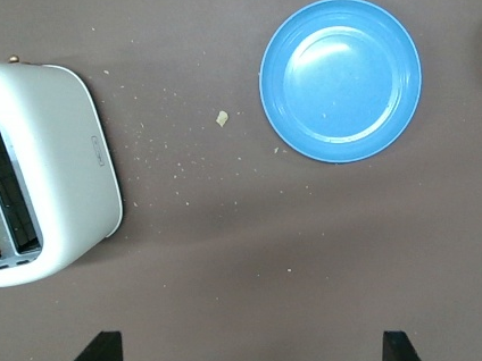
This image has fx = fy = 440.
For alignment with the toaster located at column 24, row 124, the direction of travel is left.
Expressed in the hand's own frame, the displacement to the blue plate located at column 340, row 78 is 8 cm to the right, 15 cm up and 41 cm forward.
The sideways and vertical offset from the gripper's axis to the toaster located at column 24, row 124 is 23 cm to the left and 9 cm up.
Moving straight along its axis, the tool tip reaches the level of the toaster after 26 cm.
